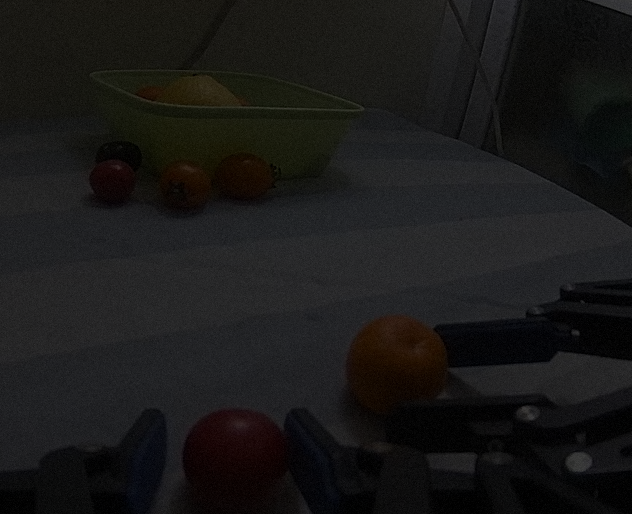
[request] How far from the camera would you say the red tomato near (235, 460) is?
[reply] 13.1 cm.
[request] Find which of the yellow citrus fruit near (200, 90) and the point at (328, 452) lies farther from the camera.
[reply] The yellow citrus fruit near (200, 90).
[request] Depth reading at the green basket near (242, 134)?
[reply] 34.2 cm.
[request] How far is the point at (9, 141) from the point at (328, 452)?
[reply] 39.9 cm.
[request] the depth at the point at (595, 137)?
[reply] 67.6 cm.
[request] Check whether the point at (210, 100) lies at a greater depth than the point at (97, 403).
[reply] Yes.
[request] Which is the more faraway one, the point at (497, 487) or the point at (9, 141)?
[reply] The point at (9, 141).
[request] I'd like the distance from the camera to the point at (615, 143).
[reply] 65.3 cm.
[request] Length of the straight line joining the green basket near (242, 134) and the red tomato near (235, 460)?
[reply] 24.9 cm.
